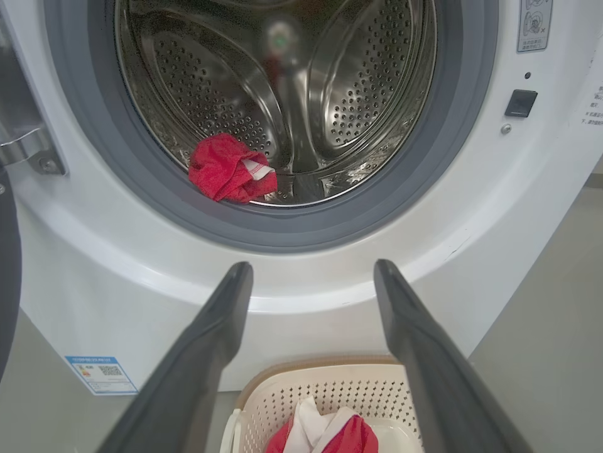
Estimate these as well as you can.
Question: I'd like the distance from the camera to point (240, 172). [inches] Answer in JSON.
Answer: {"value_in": 14.4}

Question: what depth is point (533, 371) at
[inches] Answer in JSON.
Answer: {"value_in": 21.5}

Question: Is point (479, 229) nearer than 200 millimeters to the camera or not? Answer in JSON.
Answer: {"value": false}

